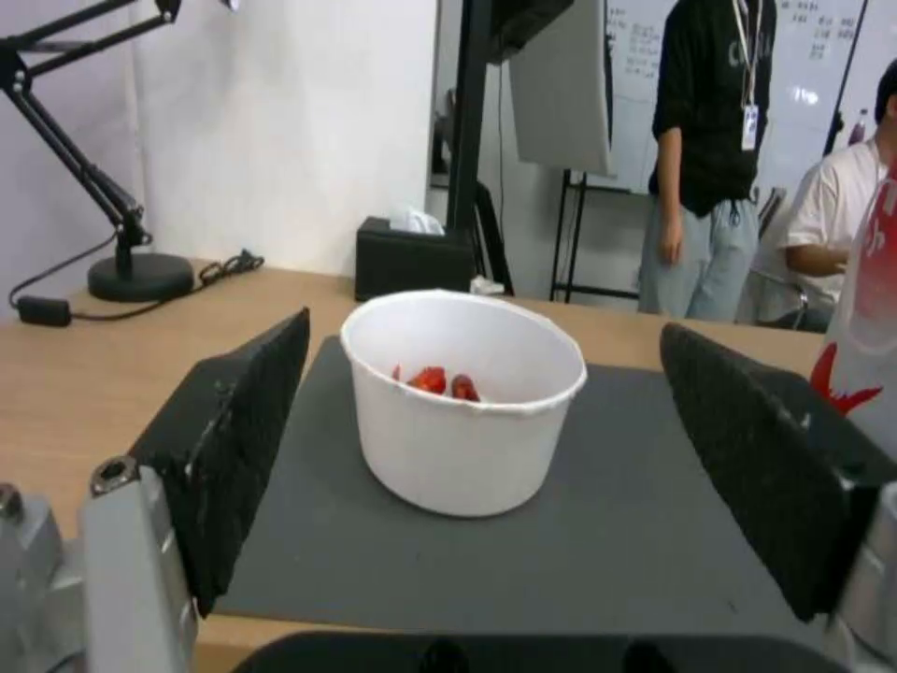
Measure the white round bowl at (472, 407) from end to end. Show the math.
Physical size ≈ 19.2 cm
Edge pixels: (347, 355), (556, 443)
Apparent size = √((556 - 347)² + (443 - 355)²) = 227 px
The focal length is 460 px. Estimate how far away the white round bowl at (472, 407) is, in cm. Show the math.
Depth = focal length · physical size / apparent size = 460 · 19.2 / 227 = 38.9 cm
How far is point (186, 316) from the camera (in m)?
0.674
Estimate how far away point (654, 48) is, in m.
2.621
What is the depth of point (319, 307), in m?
0.766
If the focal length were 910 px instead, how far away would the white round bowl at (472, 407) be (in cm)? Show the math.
Depth = focal length · physical size / apparent size = 910 · 19.2 / 227 = 77.0 cm
